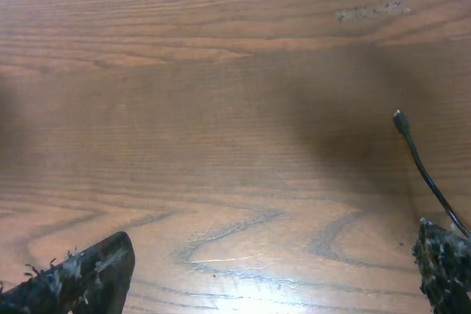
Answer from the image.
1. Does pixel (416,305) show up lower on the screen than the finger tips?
Yep
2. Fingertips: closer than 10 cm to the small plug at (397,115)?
Nope
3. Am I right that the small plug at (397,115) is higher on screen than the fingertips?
Yep
